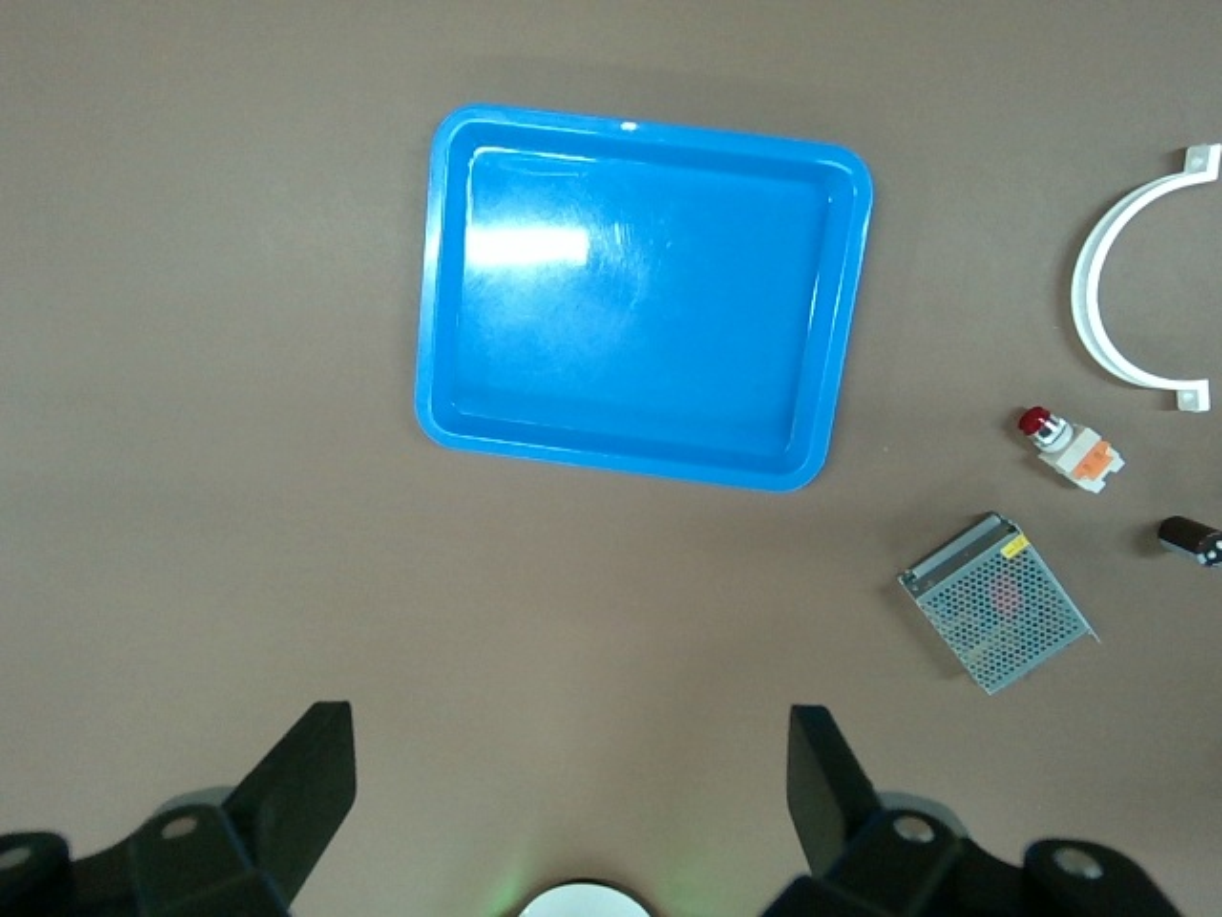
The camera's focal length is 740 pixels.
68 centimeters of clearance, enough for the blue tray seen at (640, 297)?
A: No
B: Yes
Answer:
B
